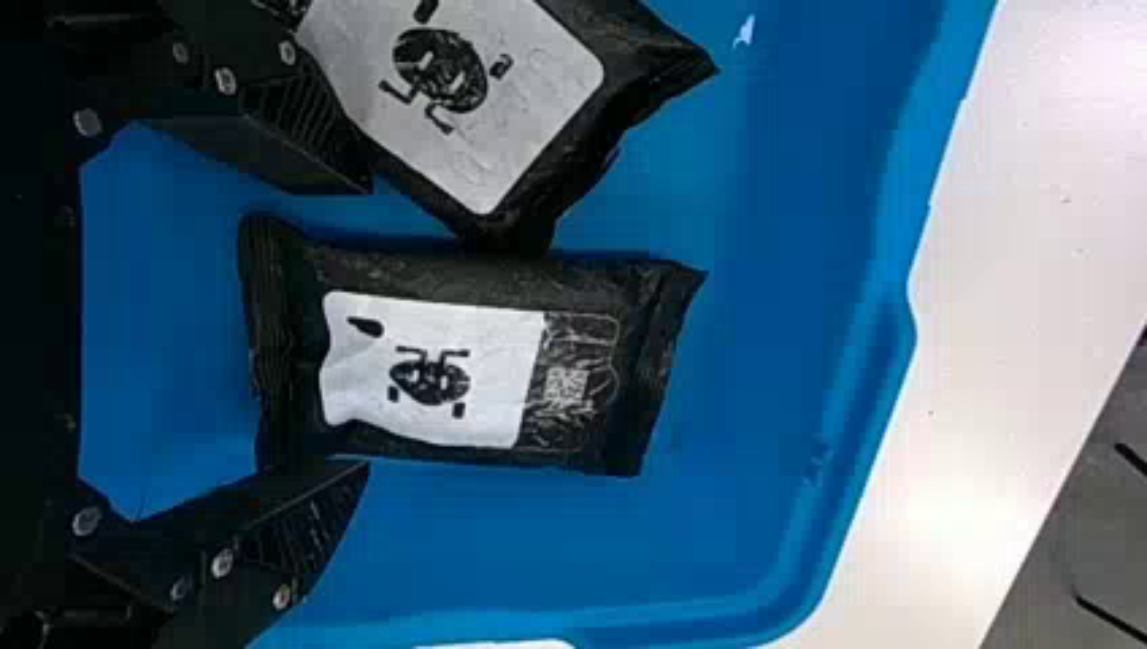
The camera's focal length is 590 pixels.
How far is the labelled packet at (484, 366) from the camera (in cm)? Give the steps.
Real span ≈ 13.9 cm
Opposite edges: (249, 340), (666, 387)
Apparent span = √((666 - 249)² + (387 - 340)²) = 420 px
Depth = focal length · real span / apparent span = 590 · 13.9 / 420 = 19.5 cm
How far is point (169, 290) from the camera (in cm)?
18.4
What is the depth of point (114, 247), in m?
0.175
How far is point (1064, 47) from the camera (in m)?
0.206
